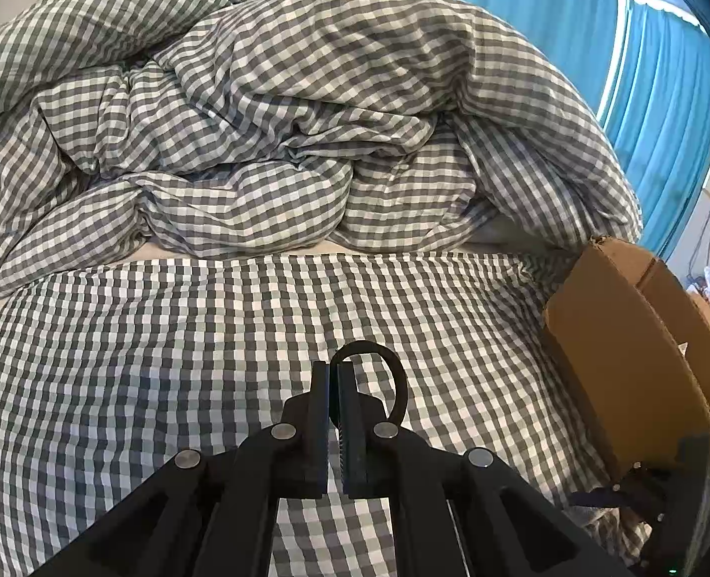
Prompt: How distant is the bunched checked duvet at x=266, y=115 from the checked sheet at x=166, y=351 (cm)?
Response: Approximately 24.0 cm

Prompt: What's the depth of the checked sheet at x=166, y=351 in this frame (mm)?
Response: Approximately 231 mm

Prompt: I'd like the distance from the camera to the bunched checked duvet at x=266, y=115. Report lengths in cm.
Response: Approximately 26.0 cm

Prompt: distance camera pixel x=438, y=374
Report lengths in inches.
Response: Approximately 11.1 in

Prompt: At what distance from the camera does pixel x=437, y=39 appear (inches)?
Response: Approximately 9.1 in

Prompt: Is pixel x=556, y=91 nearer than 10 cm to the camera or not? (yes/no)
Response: No

